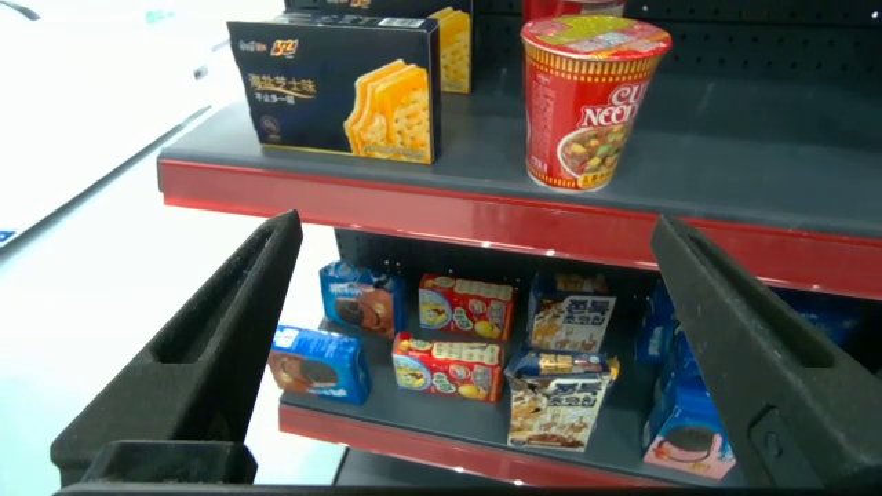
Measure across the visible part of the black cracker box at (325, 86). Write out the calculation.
Physical size ~ 14.0 cm
Opposite edges: (245, 84), (439, 91)
Apparent size = sqrt((439 - 245)**2 + (91 - 84)**2) = 194 px
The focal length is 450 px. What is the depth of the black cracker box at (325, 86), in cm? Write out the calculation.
Depth = focal length * physical size / apparent size = 450 * 14.0 / 194 = 32.5 cm
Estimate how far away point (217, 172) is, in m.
0.32
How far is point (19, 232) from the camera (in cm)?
140.6
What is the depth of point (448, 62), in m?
0.42
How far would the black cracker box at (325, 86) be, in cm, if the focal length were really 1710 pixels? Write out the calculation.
Depth = focal length * physical size / apparent size = 1710 * 14.0 / 194 = 123.4 cm
